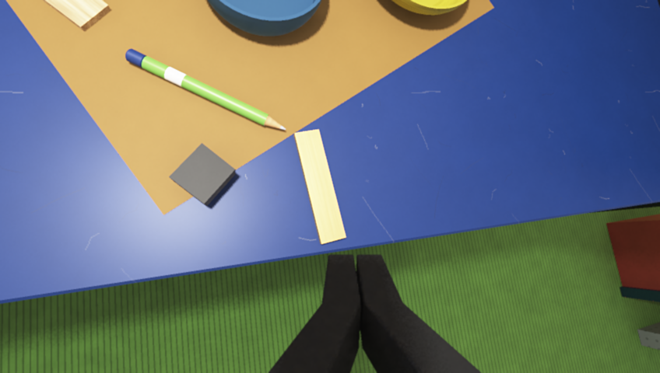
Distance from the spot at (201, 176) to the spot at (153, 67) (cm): 9
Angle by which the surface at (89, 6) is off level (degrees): 0
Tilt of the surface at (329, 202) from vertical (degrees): 90
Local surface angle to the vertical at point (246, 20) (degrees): 3
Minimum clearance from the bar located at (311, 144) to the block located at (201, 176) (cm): 5
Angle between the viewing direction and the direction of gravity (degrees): 19
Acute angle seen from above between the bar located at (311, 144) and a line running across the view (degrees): 75
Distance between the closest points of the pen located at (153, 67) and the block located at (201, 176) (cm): 3
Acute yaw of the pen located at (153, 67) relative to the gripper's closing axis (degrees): 22
